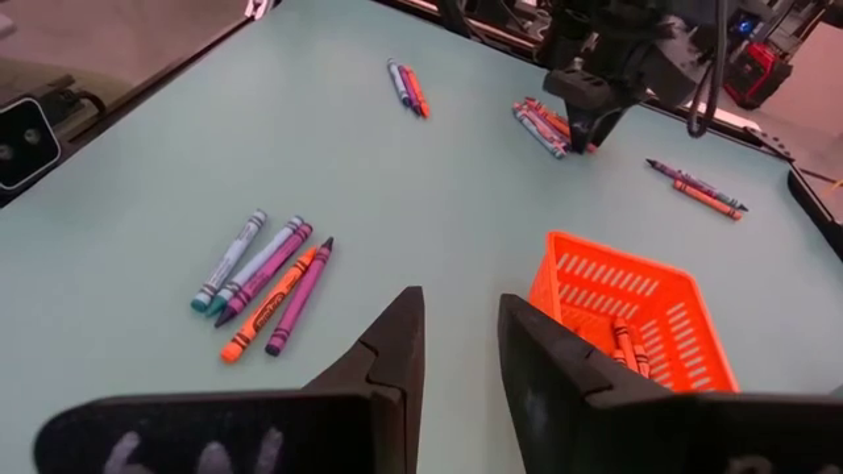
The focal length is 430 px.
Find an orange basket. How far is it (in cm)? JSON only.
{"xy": [598, 285], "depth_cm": 30.7}
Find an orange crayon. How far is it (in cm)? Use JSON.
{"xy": [232, 350], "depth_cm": 22.8}
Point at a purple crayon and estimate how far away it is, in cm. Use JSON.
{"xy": [285, 327], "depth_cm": 24.4}
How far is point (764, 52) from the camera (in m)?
3.390
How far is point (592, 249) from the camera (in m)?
0.289
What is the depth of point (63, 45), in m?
1.669
